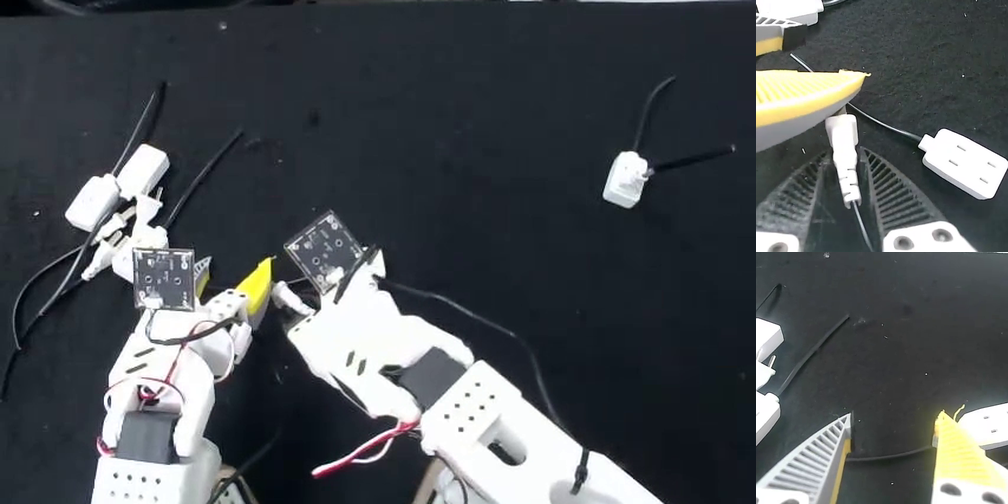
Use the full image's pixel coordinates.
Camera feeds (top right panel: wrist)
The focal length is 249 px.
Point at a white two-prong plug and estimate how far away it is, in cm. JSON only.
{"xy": [843, 143], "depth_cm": 11.9}
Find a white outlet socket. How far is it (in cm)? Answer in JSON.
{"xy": [965, 163], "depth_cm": 16.3}
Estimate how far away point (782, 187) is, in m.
0.10
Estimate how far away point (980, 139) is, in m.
0.19
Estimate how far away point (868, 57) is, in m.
0.22
